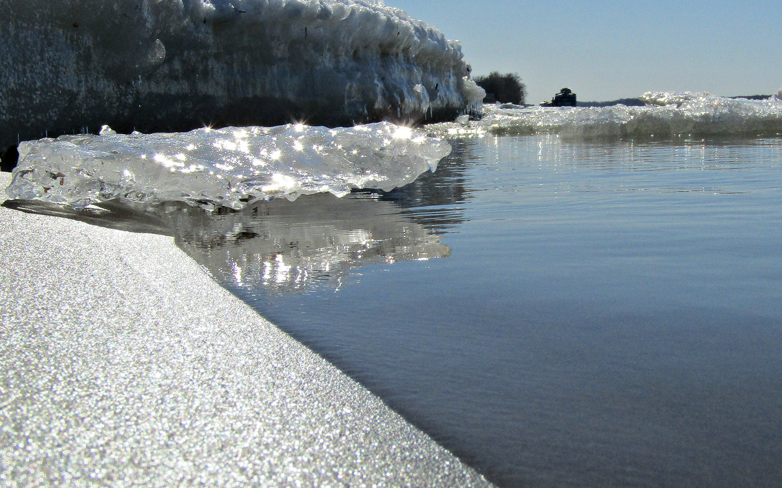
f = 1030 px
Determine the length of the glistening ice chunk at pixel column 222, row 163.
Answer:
About 2.5ft
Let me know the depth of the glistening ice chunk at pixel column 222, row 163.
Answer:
About 5.9ft
